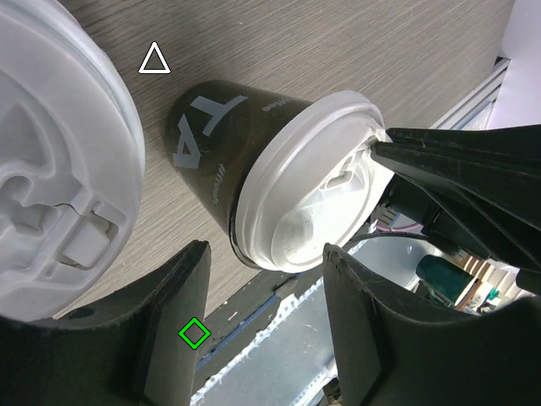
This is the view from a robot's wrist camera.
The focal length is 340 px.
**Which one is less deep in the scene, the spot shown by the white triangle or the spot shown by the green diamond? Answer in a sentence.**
Between the spot shown by the white triangle and the spot shown by the green diamond, the one closer to the camera is the spot shown by the green diamond.

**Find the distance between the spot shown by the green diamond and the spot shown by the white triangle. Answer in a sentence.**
The estimated distance from the spot shown by the white triangle to the spot shown by the green diamond is 0.14 metres.

